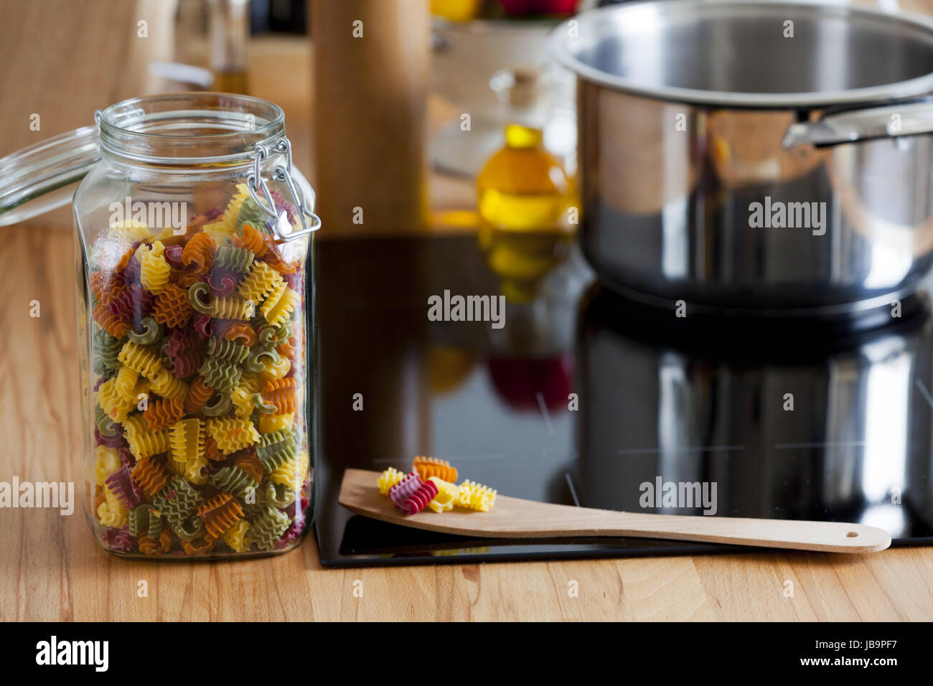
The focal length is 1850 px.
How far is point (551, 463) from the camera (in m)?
1.096
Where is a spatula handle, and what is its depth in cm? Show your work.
Pixel: (746, 530)
Edge pixels: (580, 522), (888, 539)
Size in pixels = sqrt((888 - 580)^2 + (539 - 522)^2) = 308 px
Real size ≈ 16.8 cm
Depth = focal length * real size / size in pixels = 1850 * 16.8 / 308 = 100.9 cm
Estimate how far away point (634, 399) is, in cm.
117.2
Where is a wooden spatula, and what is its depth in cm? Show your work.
Pixel: (611, 522)
Edge pixels: (339, 499), (887, 540)
Size in pixels = sqrt((887 - 339)^2 + (540 - 499)^2) = 550 px
Real size ≈ 30.2 cm
Depth = focal length * real size / size in pixels = 1850 * 30.2 / 550 = 101.6 cm
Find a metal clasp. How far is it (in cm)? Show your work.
Pixel: (289, 184)
Edge pixels: (260, 146), (303, 235)
Size in pixels = sqrt((303 - 260)^2 + (235 - 146)^2) = 99 px
Real size ≈ 5.3 cm
Depth = focal length * real size / size in pixels = 1850 * 5.3 / 99 = 99.0 cm
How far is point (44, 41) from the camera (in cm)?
135.9
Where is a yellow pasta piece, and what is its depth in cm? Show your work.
Pixel: (227, 217)
Edge pixels: (214, 241), (245, 184)
Size in pixels = sqrt((245 - 214)^2 + (241 - 184)^2) = 65 px
Real size ≈ 3.3 cm
Depth = focal length * real size / size in pixels = 1850 * 3.3 / 65 = 93.9 cm
